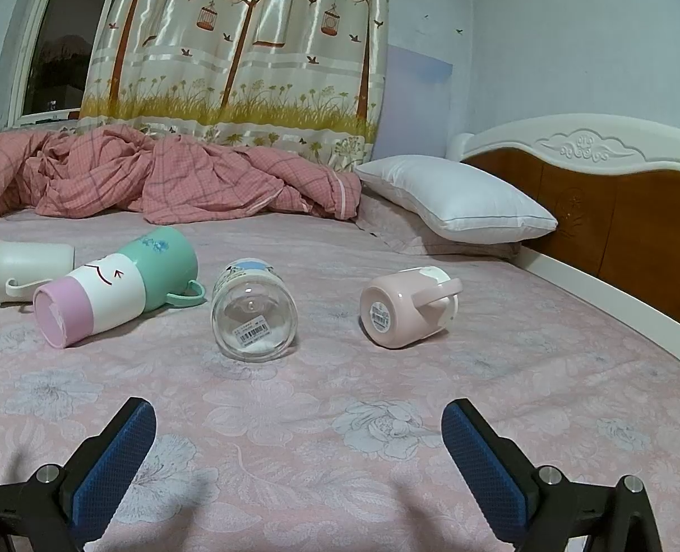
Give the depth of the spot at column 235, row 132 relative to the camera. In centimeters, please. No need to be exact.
118
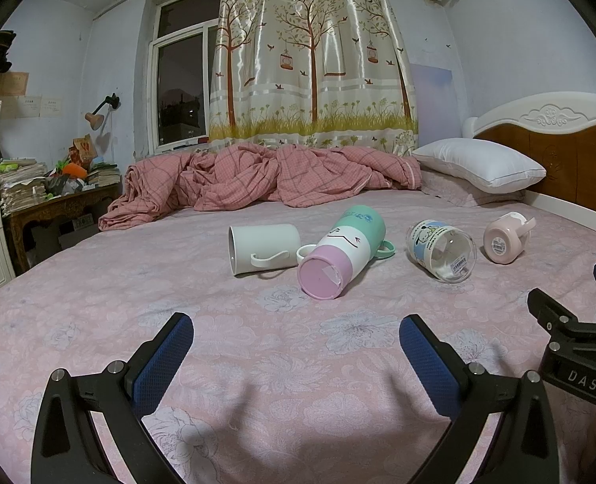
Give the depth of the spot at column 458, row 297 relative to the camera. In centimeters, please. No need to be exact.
26
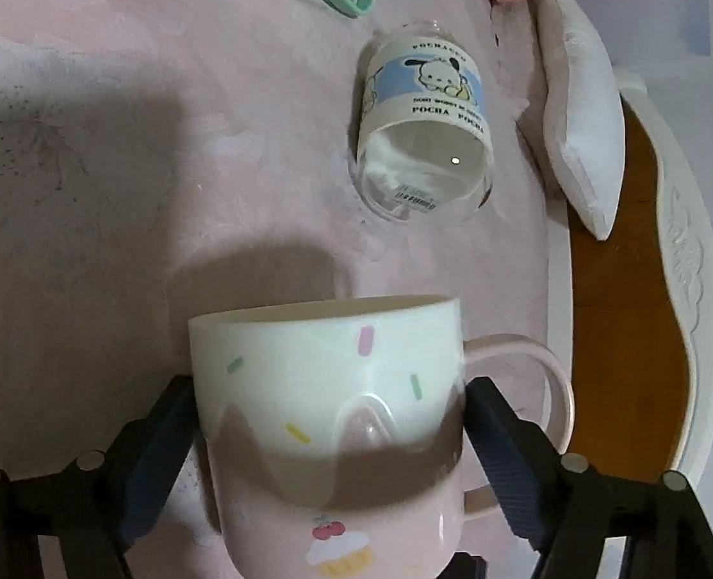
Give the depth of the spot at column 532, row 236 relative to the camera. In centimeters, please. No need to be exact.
75
